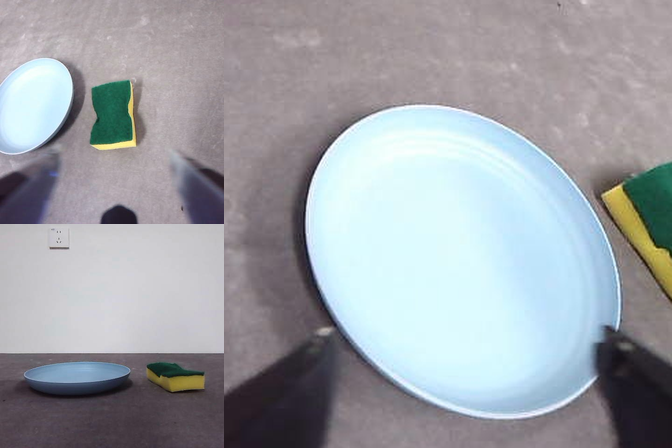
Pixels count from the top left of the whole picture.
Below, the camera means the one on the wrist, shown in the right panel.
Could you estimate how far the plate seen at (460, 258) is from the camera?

approximately 38cm

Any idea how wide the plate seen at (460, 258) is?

approximately 20cm

